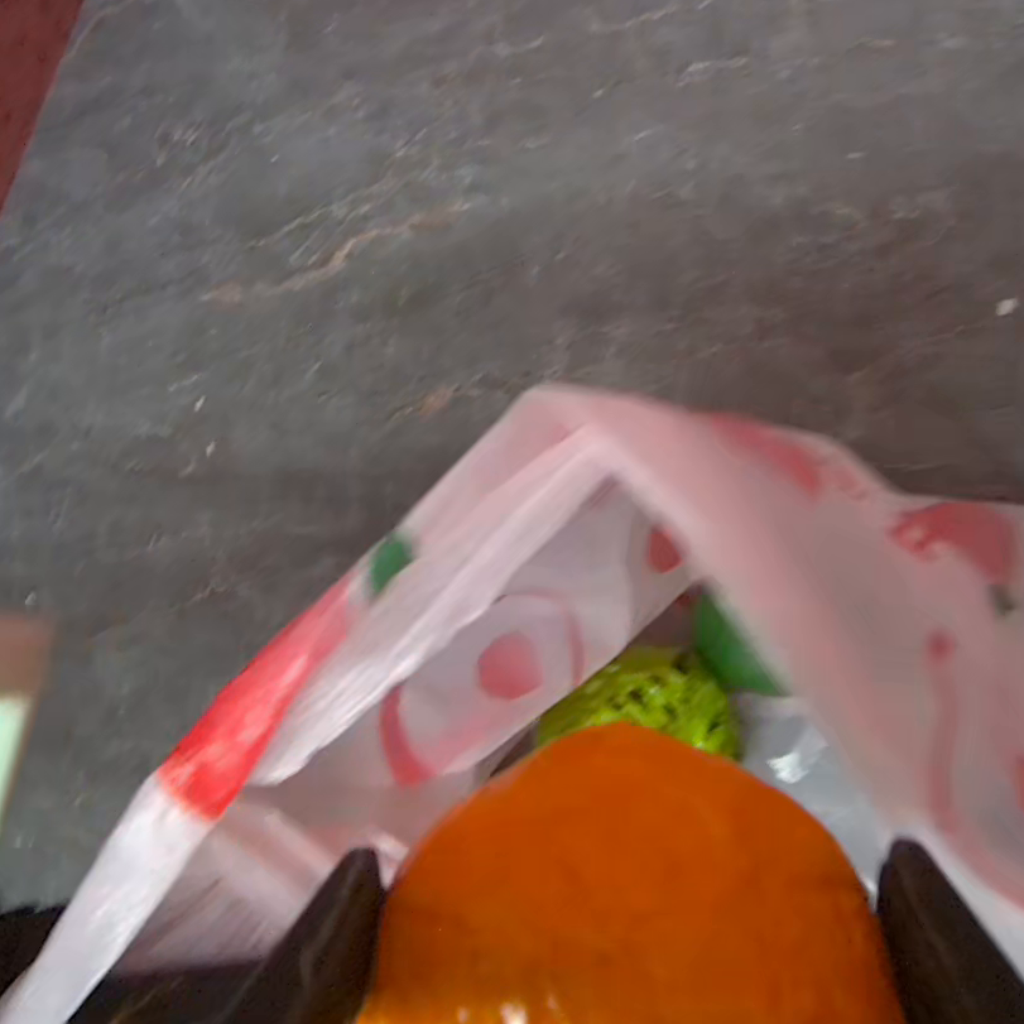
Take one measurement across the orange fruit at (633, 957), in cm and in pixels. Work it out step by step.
Actual span ≈ 4.5 cm
Edge pixels: (378, 957), (885, 957)
Span in the image = 885 − 378 = 507 px
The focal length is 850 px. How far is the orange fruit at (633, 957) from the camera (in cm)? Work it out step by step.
Distance = focal length × actual span ÷ span in the image = 850 × 4.5 ÷ 507 = 7.5 cm
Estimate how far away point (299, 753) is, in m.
0.152
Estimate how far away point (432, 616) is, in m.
0.145
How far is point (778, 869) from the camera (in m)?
0.078
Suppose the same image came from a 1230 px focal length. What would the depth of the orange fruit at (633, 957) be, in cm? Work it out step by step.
Distance = focal length × actual span ÷ span in the image = 1230 × 4.5 ÷ 507 = 10.9 cm
